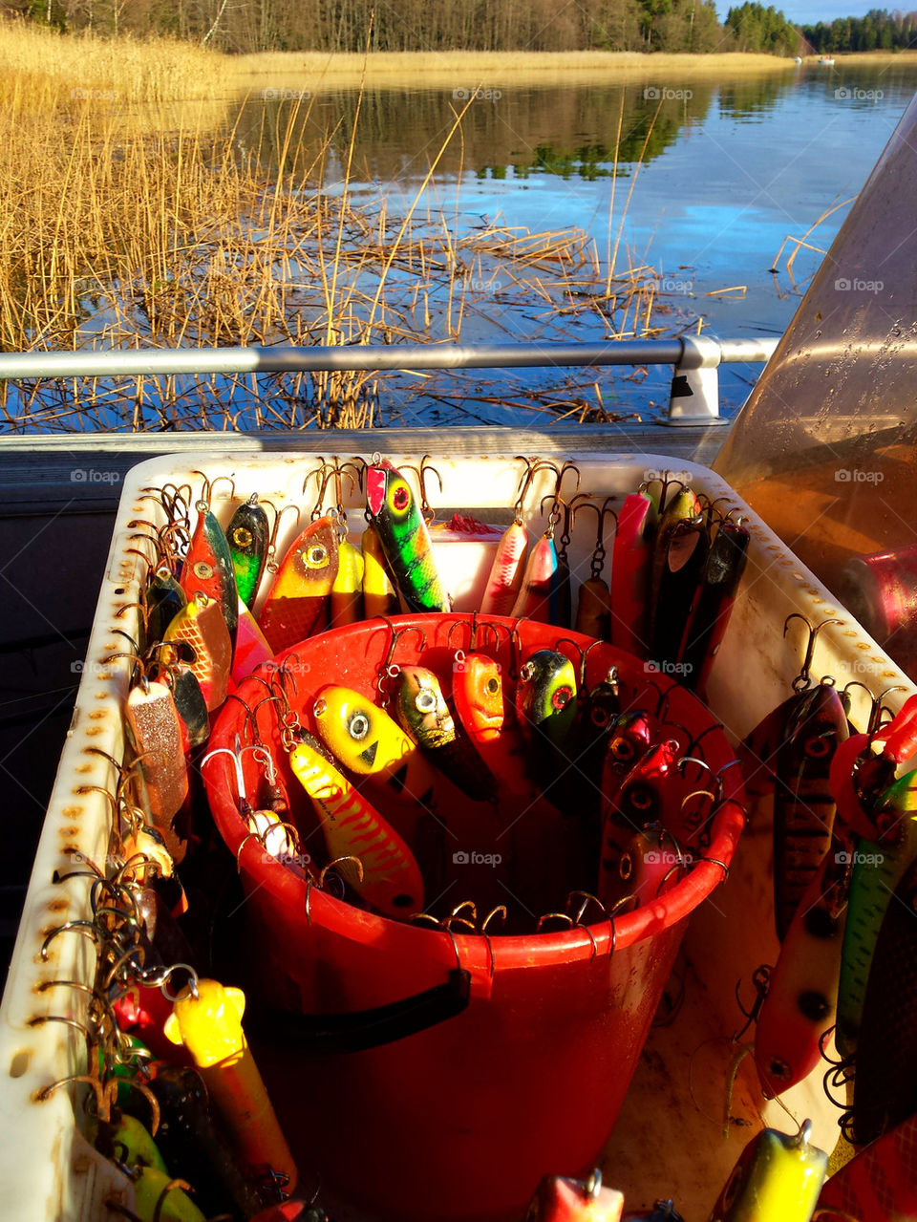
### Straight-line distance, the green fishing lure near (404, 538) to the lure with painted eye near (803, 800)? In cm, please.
27.8 centimetres.

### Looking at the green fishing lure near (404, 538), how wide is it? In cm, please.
2.9 centimetres.

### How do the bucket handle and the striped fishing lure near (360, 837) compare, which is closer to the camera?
The bucket handle.

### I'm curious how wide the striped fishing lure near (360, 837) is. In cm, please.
3.3 centimetres.

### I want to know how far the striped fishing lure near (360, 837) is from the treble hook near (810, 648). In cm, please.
24.9 centimetres.

